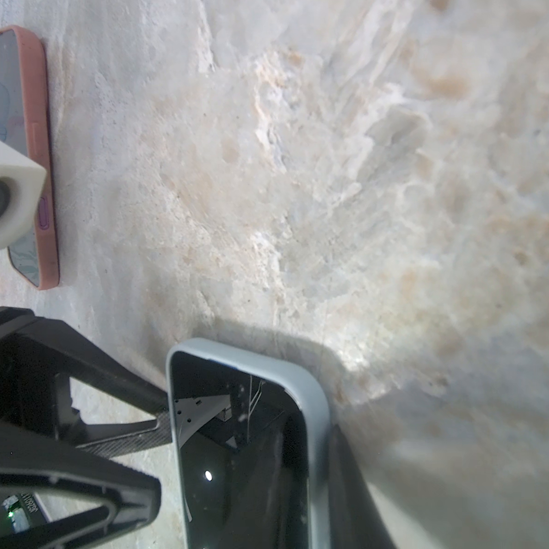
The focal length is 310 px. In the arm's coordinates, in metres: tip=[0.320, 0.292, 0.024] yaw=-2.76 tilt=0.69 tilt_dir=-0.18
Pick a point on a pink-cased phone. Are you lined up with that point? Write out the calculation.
Pink-cased phone: at (41, 114)
Going straight down, the gripper lands at: (301, 449)
Gap right in the picture ≈ -0.189 m
Gap up in the picture ≈ 0.127 m
Picture right, in the arm's axes = (cos(yaw), sin(yaw)) = (cos(-2.76), sin(-2.76)) = (-0.928, -0.372)
Picture up, in the arm's axes = (-sin(yaw), cos(yaw)) = (0.372, -0.928)
Move = gap right · picture right + gap up · picture up = -0.189 · (-0.928, -0.372) + 0.127 · (0.372, -0.928) = (0.223, -0.048) m
New position = tip + move = (0.320, 0.292) + (0.223, -0.048) = (0.543, 0.244) m
Length of the move = √(0.223² + (-0.048)²) = 0.228 m
Lined up (within 0.02 m)? 0.228 ≥ 0.02, so no
